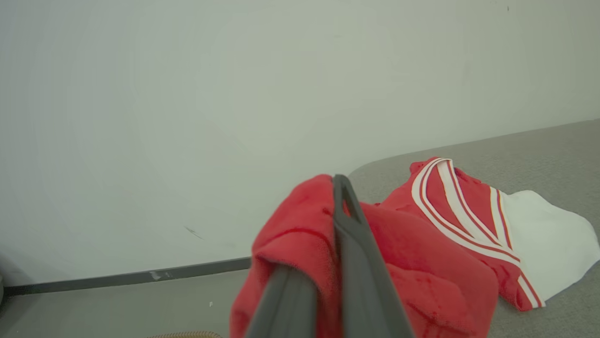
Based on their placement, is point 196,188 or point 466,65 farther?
point 196,188

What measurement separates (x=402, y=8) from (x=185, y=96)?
468mm

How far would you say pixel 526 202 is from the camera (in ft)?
0.913

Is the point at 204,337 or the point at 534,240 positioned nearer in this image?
the point at 534,240

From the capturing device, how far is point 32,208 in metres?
0.824

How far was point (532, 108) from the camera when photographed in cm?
51.1

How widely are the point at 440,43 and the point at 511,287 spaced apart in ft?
1.444

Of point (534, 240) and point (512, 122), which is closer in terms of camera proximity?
point (534, 240)

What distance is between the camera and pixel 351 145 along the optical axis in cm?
60.8

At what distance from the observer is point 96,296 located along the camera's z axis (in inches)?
35.24

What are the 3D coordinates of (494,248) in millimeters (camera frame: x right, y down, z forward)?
(182, 75, 235)

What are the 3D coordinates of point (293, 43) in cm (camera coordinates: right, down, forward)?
(-1.1, -23.9, 52.0)

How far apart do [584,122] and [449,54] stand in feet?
0.961

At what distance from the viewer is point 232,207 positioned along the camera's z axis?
2.418ft

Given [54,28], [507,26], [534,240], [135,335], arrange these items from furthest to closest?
[135,335], [54,28], [507,26], [534,240]

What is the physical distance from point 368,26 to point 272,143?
31.0 centimetres

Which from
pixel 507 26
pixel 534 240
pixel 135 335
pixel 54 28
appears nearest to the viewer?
pixel 534 240

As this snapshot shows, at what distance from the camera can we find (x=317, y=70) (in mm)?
538

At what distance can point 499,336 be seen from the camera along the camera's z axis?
0.197 m

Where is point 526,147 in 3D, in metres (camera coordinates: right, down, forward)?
(0.372, -0.035, 0.412)

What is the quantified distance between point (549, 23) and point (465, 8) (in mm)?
156

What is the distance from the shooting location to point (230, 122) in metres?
0.619

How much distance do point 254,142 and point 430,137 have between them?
398mm
